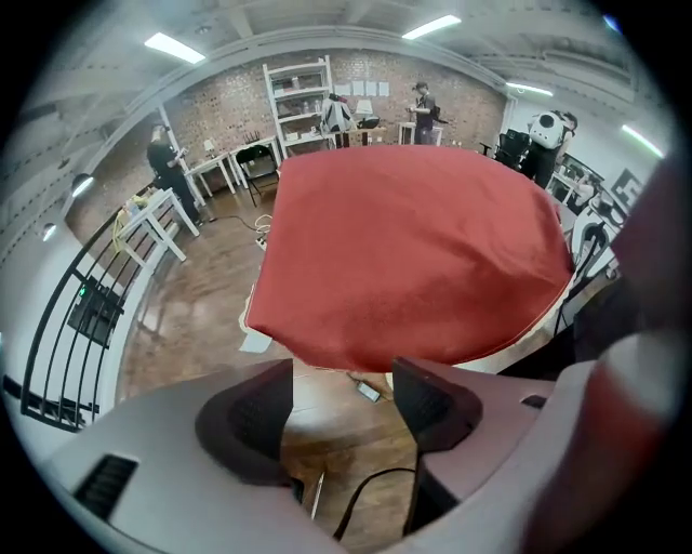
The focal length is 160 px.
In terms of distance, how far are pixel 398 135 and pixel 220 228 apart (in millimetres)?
4100

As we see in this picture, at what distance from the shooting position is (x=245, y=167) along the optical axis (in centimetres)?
265.1

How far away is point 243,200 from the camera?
234.5 centimetres

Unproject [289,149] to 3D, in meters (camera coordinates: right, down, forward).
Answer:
(-1.177, -2.608, 2.768)

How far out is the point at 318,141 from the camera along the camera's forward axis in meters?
2.822

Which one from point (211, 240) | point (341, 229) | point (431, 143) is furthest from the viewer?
point (431, 143)

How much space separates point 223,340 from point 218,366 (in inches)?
7.53

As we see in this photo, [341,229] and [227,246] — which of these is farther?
[227,246]

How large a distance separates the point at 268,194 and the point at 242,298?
1943 millimetres

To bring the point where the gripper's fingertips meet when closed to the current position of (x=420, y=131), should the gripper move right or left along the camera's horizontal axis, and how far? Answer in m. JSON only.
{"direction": "right", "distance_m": 1.761}

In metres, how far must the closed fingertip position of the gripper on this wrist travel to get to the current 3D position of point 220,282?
1.699

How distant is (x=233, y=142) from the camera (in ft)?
7.368

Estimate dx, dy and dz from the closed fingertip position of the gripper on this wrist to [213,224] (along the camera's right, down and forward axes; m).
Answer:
(-2.010, -0.832, 1.889)

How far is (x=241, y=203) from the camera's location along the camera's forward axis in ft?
7.494

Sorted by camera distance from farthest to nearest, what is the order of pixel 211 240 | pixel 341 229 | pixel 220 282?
pixel 211 240, pixel 220 282, pixel 341 229

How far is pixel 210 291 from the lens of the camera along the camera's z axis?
1.256 metres

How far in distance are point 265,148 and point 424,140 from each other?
3.788 m

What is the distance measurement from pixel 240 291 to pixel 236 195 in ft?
7.952

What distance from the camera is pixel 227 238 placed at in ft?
5.656

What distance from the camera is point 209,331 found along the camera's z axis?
40.26 inches

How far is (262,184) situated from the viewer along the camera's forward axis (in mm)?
2618

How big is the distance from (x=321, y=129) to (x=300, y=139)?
4.166ft

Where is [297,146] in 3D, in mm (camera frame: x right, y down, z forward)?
(-1003, -2687, 2783)

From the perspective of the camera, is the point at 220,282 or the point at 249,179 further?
the point at 249,179

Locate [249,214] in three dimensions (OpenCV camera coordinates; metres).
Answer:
(-1.365, -0.863, 2.018)

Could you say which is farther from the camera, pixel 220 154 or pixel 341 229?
pixel 220 154
